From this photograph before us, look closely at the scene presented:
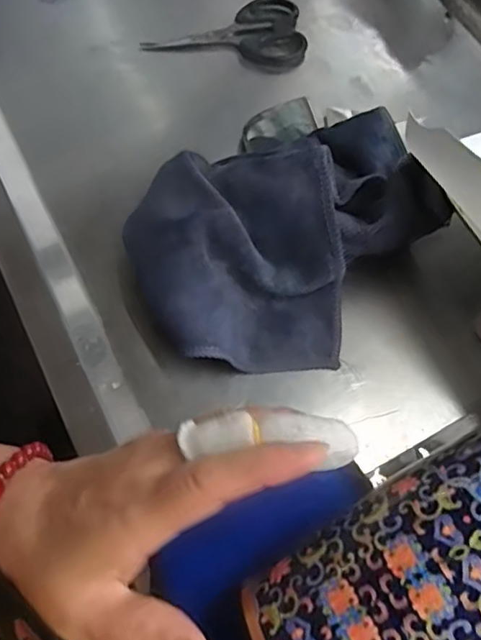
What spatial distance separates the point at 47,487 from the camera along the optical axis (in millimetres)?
264

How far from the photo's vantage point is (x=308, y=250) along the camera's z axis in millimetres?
355

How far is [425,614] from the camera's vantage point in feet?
0.651

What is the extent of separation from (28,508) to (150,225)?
18.2cm

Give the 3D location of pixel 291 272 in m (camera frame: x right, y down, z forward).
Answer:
(0.033, -0.030, 0.364)

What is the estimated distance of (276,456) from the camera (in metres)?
0.216

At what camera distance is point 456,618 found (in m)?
0.197

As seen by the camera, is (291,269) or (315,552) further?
(291,269)

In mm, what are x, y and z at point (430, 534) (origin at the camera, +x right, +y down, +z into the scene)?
(69, 77, 209)

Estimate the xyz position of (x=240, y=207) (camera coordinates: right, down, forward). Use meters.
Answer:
(0.000, -0.071, 0.362)

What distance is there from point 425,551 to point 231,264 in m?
0.205

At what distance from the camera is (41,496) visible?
26.0cm

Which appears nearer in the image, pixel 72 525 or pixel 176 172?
pixel 72 525

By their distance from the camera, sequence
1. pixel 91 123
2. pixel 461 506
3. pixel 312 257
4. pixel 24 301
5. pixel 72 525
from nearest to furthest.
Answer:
1. pixel 461 506
2. pixel 72 525
3. pixel 312 257
4. pixel 91 123
5. pixel 24 301

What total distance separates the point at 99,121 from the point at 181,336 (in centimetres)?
51.7

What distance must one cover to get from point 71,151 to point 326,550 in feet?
2.307

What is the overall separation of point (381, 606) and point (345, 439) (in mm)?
63

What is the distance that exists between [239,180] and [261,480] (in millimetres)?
215

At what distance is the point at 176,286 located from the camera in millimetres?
342

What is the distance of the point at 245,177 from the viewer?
368mm

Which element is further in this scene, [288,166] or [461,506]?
[288,166]

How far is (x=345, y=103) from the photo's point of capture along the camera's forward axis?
0.453m

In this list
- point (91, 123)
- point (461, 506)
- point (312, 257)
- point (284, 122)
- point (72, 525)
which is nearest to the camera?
point (461, 506)
